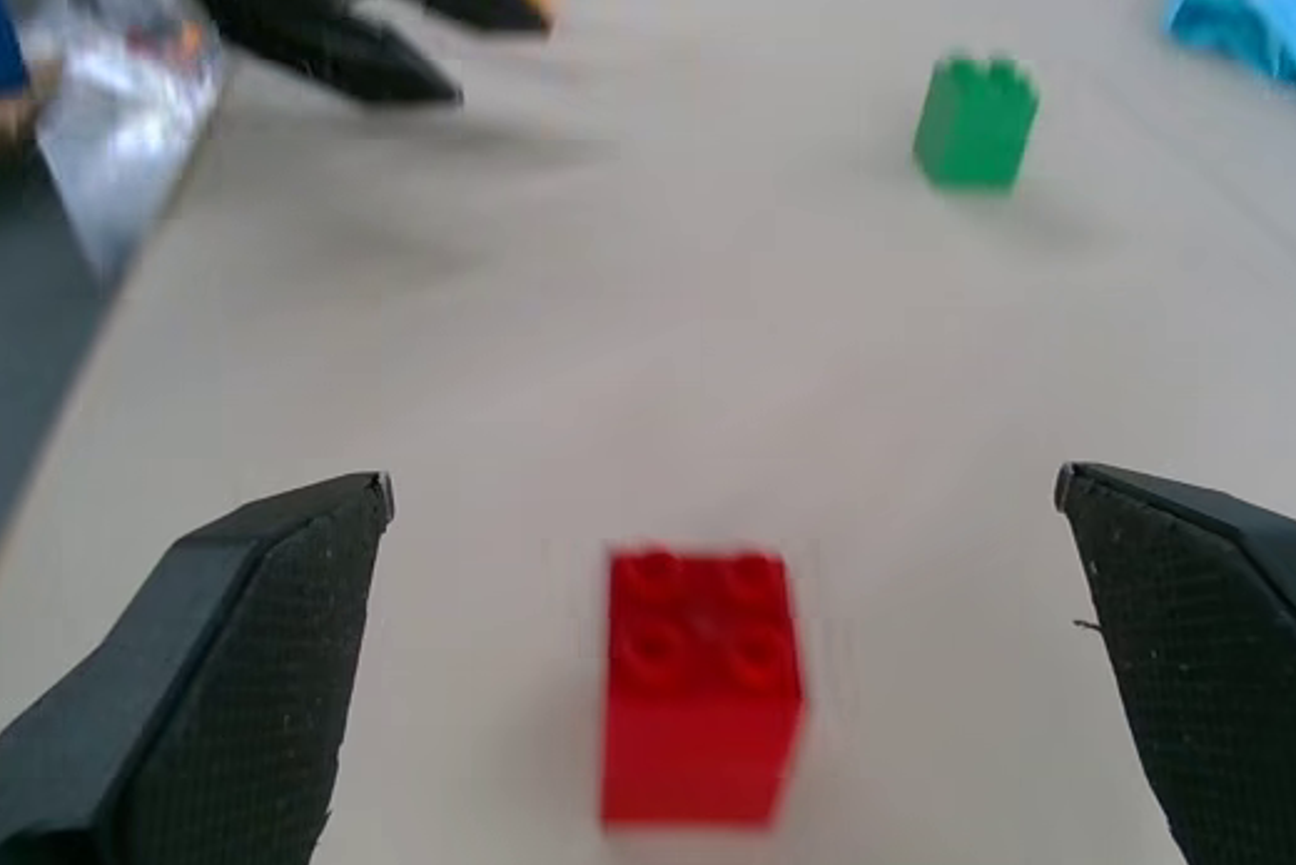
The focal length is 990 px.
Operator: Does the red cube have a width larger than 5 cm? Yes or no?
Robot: no
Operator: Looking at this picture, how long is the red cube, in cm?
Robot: End to end, the red cube spans about 4.6 cm.
